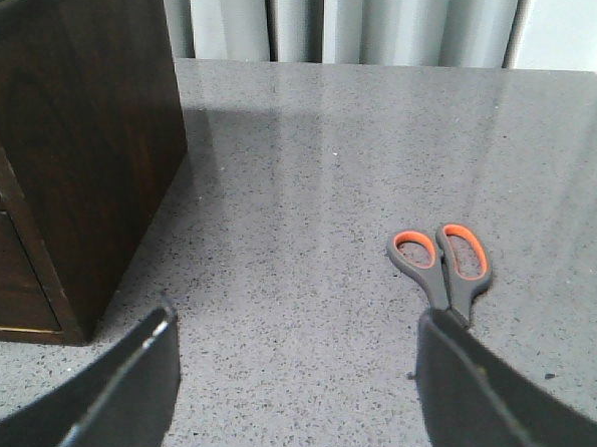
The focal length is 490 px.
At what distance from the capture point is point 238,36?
675mm

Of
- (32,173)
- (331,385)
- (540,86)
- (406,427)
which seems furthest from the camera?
(540,86)

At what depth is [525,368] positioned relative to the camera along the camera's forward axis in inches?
12.44

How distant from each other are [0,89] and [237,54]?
0.500m

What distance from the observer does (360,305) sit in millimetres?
357

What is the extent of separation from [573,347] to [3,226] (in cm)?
35.2

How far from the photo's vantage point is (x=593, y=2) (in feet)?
1.980

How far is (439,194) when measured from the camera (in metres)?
0.456

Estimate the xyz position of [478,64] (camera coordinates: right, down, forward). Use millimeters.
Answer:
(253, -224, 687)

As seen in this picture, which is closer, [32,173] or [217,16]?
[32,173]

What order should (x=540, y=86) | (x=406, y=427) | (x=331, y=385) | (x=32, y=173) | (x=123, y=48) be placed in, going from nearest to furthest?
(x=32, y=173)
(x=406, y=427)
(x=331, y=385)
(x=123, y=48)
(x=540, y=86)

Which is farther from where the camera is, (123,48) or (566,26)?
(566,26)

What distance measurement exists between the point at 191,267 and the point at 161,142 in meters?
0.119

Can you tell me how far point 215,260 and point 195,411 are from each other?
0.414 ft

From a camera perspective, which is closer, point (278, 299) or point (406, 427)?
point (406, 427)

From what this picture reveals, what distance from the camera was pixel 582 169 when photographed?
484mm

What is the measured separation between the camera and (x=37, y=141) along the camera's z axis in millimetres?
258

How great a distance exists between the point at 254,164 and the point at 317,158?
0.065 meters

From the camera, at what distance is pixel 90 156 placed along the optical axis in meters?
0.312

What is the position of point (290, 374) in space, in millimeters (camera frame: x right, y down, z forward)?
(-5, 95, 315)

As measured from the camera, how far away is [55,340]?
1.075 ft

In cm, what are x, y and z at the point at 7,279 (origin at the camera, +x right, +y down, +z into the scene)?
(-16.9, 3.2, 29.2)

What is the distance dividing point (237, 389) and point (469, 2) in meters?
0.583
